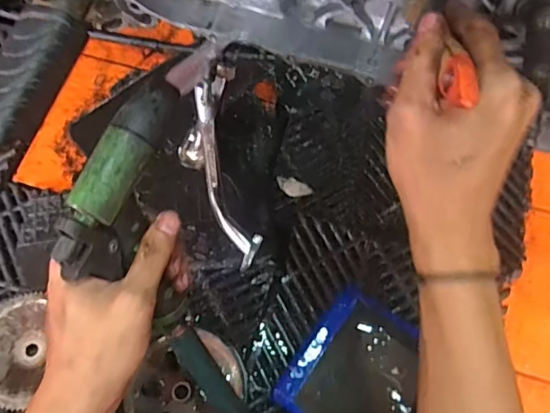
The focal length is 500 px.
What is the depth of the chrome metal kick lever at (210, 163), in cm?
54.9
